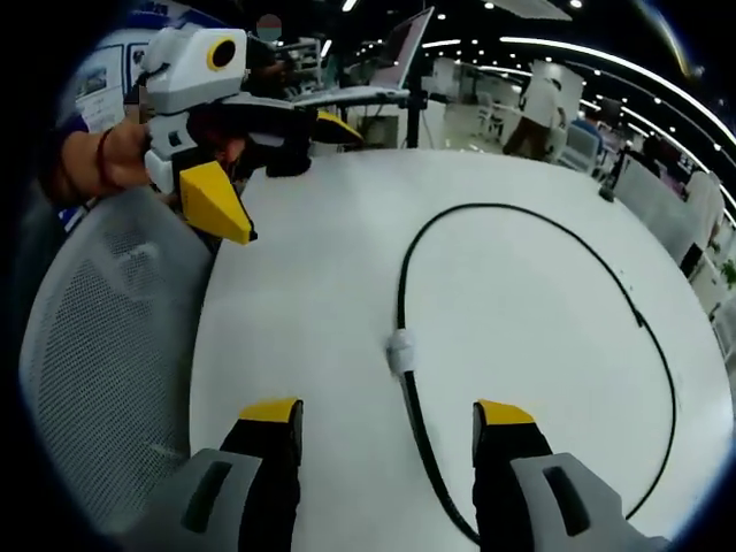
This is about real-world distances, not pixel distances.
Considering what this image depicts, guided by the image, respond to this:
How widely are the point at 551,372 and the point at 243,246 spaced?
0.376 m

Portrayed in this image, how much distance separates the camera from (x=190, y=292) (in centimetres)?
22.3

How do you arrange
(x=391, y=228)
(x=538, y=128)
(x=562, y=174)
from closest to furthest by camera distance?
(x=391, y=228) → (x=562, y=174) → (x=538, y=128)

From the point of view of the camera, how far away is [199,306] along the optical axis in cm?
22.9

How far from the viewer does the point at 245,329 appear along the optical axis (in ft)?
0.658

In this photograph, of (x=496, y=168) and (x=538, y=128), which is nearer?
(x=496, y=168)

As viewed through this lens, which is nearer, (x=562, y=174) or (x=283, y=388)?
(x=283, y=388)

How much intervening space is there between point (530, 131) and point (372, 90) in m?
3.479

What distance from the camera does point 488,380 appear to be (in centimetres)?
17.7

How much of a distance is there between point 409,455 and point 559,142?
357.3 centimetres

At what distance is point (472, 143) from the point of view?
11.092 ft

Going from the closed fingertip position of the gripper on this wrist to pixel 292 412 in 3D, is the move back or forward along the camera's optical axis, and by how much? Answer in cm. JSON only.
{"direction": "back", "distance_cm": 4.0}

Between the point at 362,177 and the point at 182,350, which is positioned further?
the point at 362,177

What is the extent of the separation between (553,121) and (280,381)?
152.07 inches

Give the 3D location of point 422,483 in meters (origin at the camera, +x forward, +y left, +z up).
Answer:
(0.125, -0.029, -0.133)

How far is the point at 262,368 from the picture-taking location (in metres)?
0.178

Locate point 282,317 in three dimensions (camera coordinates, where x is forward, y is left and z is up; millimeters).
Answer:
(212, 90, -28)

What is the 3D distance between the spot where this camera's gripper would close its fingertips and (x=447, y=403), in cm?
6.7

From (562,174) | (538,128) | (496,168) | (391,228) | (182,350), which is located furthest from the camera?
(538,128)

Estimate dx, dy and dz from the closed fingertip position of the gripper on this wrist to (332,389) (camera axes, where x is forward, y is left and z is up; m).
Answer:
(0.046, 0.040, -0.015)

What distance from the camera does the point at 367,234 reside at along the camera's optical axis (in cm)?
29.4

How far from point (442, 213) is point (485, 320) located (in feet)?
0.573

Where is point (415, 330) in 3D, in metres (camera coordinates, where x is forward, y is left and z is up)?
(0.207, -0.031, -0.037)

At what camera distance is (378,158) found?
18.83 inches

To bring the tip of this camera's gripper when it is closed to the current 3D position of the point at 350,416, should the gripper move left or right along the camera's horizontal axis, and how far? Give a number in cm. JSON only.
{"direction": "left", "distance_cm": 2.5}

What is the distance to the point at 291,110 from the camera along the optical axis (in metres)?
0.155

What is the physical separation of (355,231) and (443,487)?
0.920 feet
